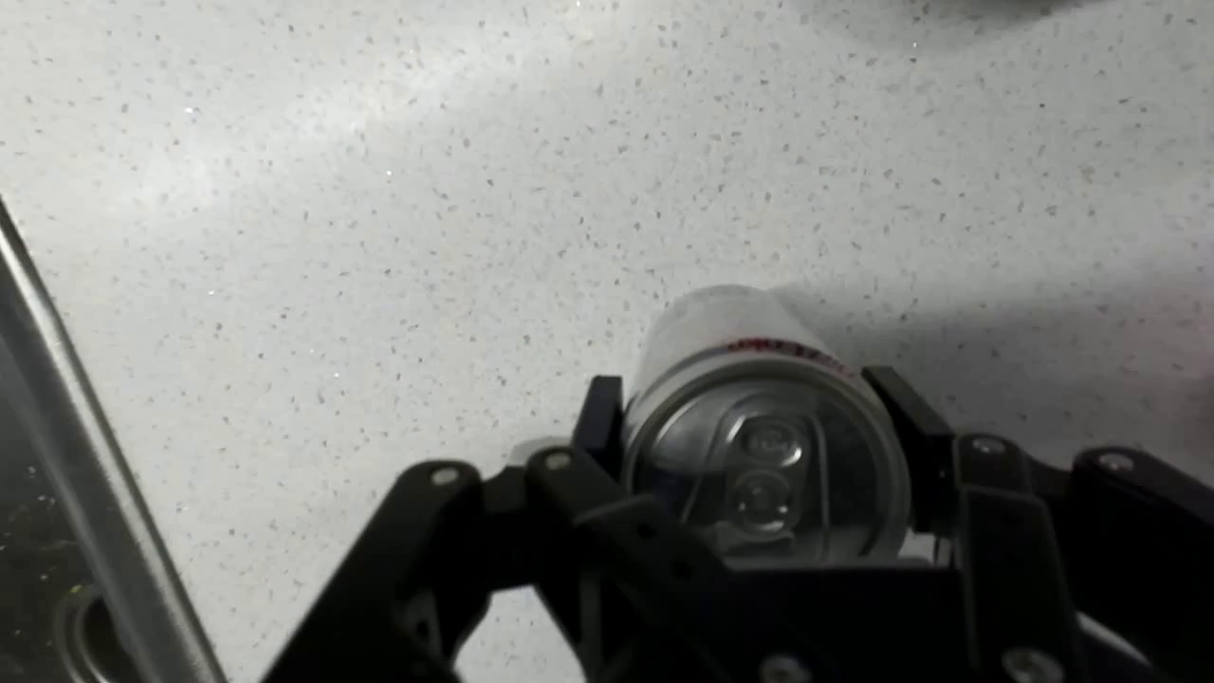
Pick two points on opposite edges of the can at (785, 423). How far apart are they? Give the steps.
Real size ≈ 5.2 cm
Opposite edges: (625, 415), (894, 430)
Apparent size = √((894 - 625)² + (430 - 415)²) = 269 px
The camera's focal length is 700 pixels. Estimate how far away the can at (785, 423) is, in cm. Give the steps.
Depth = focal length · real size / apparent size = 700 · 5.2 / 269 = 13.5 cm
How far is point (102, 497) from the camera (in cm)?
31.7
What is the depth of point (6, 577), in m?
0.458
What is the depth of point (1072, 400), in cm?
24.3
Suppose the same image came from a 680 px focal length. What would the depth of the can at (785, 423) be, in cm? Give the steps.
Depth = focal length · real size / apparent size = 680 · 5.2 / 269 = 13.1 cm
